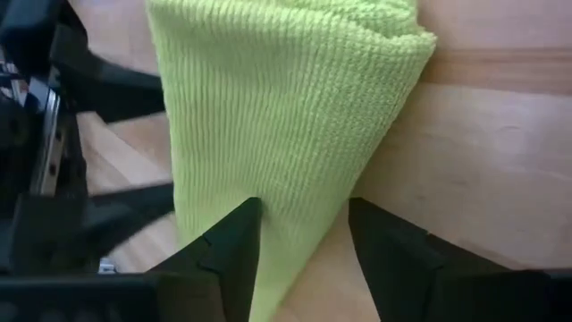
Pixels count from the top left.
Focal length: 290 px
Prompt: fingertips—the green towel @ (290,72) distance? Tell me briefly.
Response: 5.0 centimetres in a straight line.

